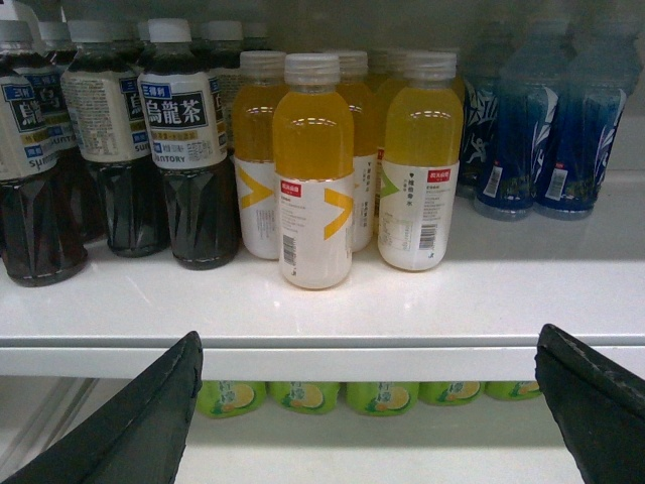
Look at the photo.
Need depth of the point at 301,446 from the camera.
50.9 centimetres.
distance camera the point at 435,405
54.6 centimetres.
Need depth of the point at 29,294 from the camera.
35.3 centimetres.
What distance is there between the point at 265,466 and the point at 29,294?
31.8 centimetres.
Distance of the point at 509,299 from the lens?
34.9 centimetres.
